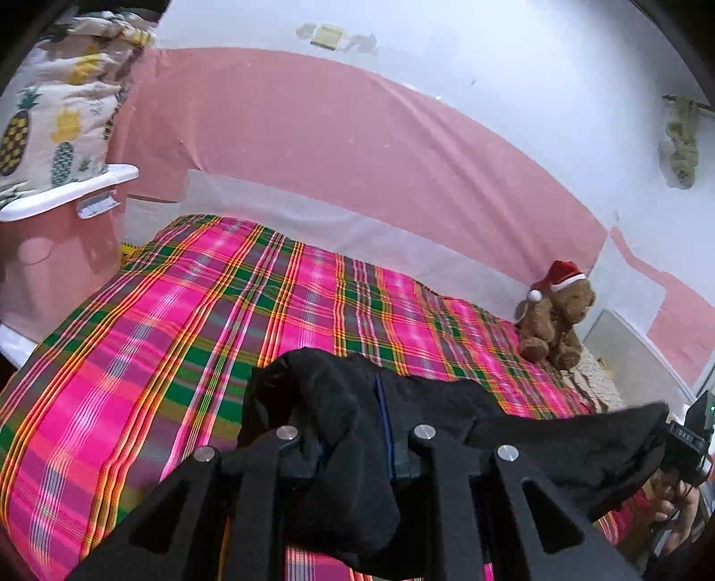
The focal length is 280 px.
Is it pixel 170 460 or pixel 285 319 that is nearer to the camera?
pixel 170 460

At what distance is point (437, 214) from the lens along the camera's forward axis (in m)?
0.840

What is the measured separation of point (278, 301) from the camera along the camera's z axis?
1.841 feet

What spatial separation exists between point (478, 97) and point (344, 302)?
0.798 metres

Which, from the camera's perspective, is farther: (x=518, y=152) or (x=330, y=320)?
(x=518, y=152)

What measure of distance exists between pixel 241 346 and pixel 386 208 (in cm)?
62.6

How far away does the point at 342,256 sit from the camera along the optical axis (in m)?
0.877

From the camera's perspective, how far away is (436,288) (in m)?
0.977

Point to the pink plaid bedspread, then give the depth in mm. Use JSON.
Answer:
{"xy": [179, 322], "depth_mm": 385}

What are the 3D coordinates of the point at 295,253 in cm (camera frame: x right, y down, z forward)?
(-16.5, -15.3, 76.7)

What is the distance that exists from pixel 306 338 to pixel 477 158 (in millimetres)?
775

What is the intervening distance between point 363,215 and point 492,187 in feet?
1.524

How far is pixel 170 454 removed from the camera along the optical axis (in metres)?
0.220

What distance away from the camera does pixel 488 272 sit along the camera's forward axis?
0.951m

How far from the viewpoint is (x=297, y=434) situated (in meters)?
0.082

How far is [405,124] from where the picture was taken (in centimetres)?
69.3

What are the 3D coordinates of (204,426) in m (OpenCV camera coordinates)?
(-0.179, 0.144, 0.275)

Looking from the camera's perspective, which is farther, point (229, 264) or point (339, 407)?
point (229, 264)

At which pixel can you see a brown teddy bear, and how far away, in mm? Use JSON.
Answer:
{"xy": [554, 322], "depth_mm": 871}

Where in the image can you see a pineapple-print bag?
(49, 125)

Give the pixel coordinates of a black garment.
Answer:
(340, 402)
